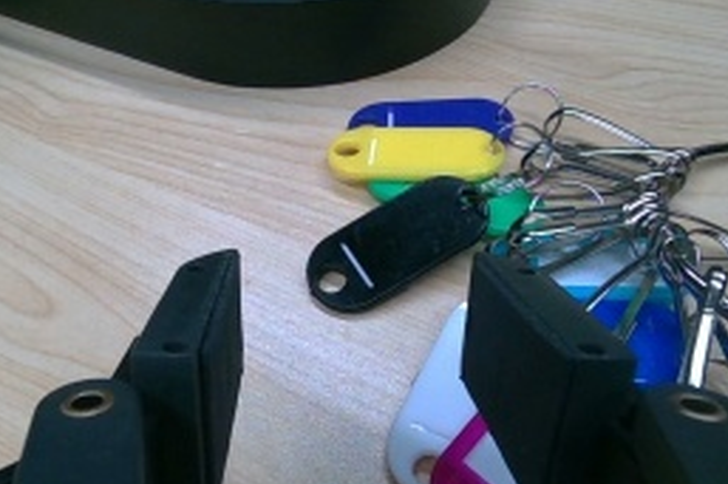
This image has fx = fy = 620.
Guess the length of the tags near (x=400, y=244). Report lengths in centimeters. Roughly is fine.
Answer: 5 cm
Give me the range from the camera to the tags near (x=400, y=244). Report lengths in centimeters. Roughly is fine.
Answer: 15 cm
